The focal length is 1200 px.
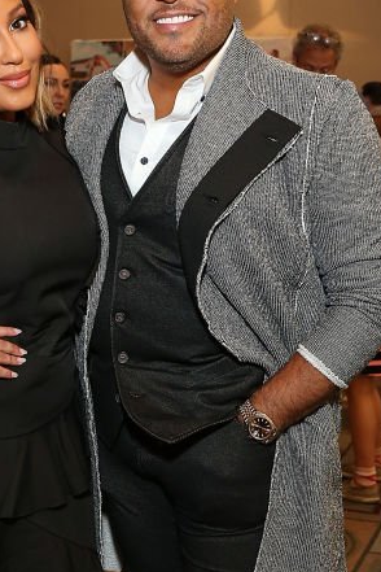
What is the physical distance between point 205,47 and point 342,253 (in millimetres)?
373

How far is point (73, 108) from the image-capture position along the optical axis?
82.5 inches

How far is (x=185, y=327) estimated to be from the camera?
6.09 ft

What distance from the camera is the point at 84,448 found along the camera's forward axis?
201 cm

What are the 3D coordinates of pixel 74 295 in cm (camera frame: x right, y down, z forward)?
(-19, 1, 193)

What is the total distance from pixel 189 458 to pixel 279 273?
318mm

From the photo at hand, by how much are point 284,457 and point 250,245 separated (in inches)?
13.4

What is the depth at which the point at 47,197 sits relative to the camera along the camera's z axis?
6.11 feet

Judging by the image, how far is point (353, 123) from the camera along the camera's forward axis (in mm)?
1808

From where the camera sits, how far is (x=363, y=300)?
1791mm

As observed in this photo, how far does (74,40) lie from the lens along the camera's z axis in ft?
31.3

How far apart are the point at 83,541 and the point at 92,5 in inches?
318

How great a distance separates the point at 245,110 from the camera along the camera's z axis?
1.83m

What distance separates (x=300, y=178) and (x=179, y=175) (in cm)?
18

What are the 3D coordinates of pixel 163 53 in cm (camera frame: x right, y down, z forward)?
(-4, -34, 185)

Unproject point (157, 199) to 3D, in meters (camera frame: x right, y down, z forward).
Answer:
(-0.05, -0.13, 1.86)

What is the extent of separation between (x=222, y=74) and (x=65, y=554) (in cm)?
78

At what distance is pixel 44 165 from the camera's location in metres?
1.91
